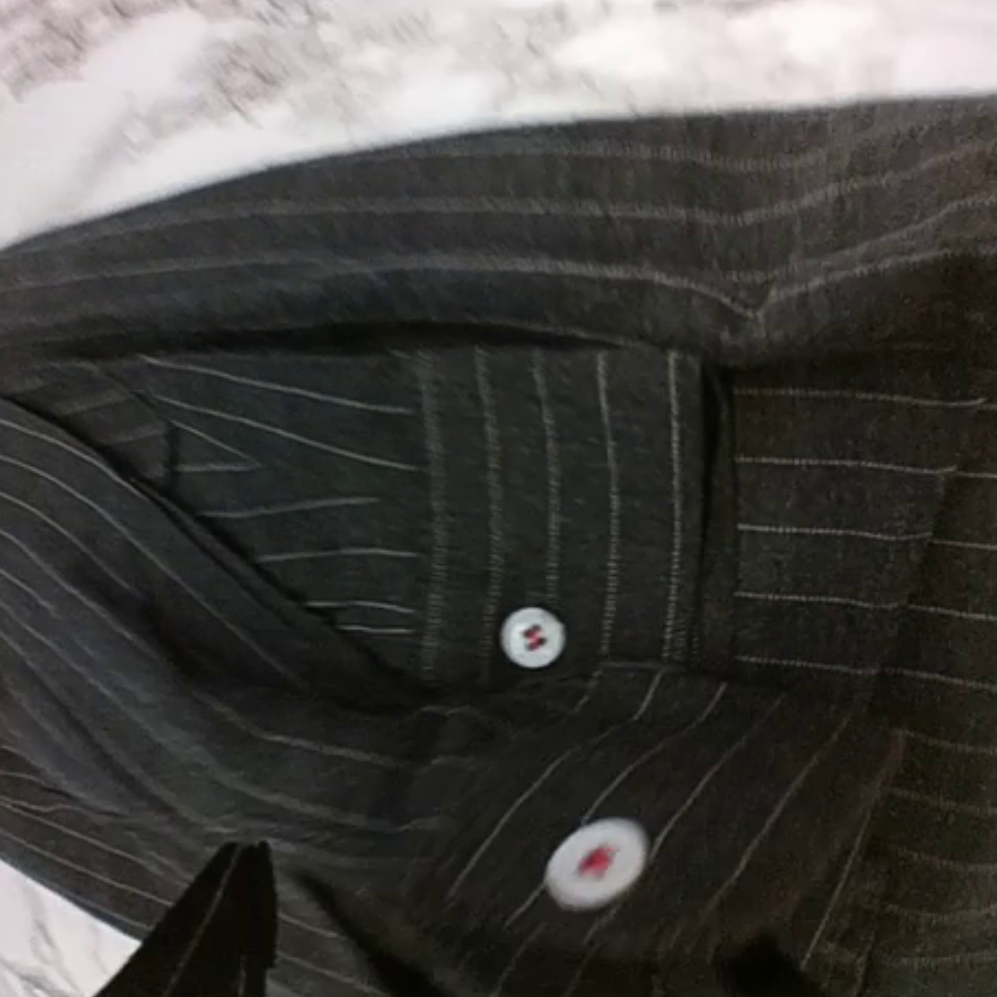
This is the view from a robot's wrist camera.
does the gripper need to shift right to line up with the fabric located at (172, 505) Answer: no
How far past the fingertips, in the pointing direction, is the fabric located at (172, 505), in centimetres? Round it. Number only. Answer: 10
